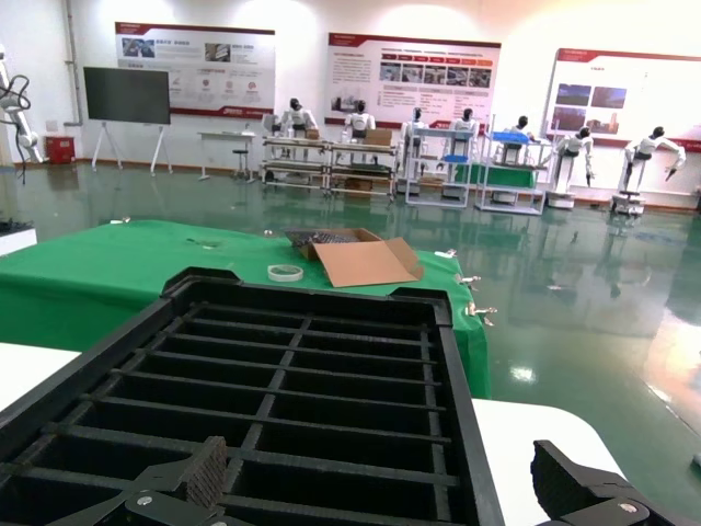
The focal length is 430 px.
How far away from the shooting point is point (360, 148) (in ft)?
18.941

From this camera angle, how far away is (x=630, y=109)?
577.0 cm

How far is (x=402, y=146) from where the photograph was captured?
6042mm

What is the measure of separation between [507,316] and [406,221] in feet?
7.487

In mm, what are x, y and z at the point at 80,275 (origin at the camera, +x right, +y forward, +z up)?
(-549, 858, -20)

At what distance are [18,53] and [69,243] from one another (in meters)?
6.620

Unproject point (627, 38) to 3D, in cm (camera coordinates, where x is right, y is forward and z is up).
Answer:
(360.7, 558.0, 298.6)

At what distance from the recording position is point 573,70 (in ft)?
18.932

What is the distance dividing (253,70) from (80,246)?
5906 mm

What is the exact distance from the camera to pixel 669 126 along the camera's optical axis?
227.15 inches

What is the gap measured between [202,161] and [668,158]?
22.189 feet

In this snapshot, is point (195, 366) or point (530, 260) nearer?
point (195, 366)

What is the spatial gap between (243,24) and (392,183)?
3.128 m

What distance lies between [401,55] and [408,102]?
2.109ft

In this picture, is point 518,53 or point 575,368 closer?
point 575,368

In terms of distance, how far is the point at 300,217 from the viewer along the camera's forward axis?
186.03 inches

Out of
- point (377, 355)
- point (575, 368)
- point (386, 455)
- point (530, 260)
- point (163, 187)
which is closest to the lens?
point (386, 455)

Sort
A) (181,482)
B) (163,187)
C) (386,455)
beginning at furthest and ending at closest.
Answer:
(163,187) → (386,455) → (181,482)

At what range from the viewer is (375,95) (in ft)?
20.508

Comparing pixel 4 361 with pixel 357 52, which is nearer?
pixel 4 361

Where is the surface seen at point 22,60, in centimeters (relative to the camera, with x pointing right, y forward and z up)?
(-446.8, 574.2, 277.3)

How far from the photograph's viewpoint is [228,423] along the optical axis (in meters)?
0.337

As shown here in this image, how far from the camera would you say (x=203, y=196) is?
17.605 ft
